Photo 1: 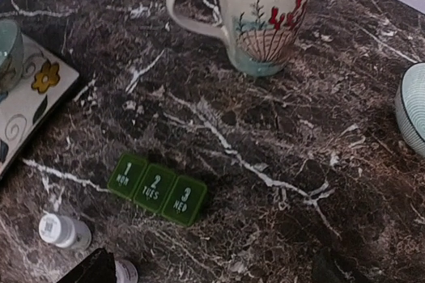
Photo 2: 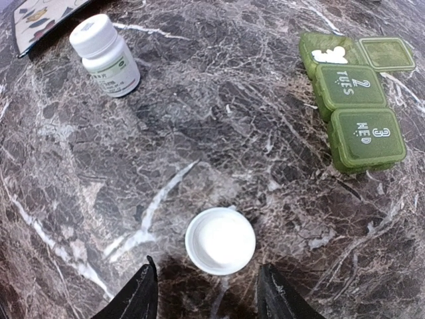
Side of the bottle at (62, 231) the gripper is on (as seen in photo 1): right
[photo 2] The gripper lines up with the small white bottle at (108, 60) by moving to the left.
